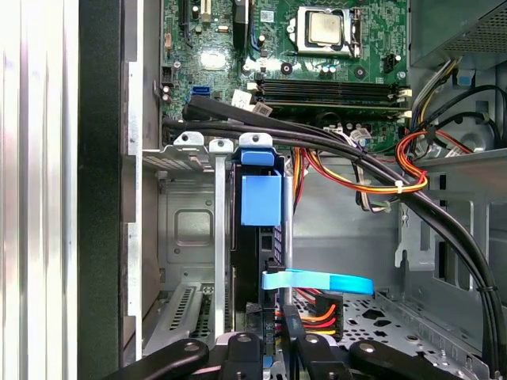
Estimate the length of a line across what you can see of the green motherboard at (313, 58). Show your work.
Physical size ≈ 24.6 cm
Opposite edges: (162, 58), (405, 58)
Size in the image = 405 - 162 = 243 px
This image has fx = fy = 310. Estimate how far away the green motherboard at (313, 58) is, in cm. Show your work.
Depth = focal length × physical size / size in the image = 310 × 24.6 / 243 = 31.4 cm
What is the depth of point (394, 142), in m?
0.320
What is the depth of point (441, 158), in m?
0.260
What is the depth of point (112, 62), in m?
0.141
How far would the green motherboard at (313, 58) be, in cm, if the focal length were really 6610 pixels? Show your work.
Depth = focal length × physical size / size in the image = 6610 × 24.6 / 243 = 669.2 cm
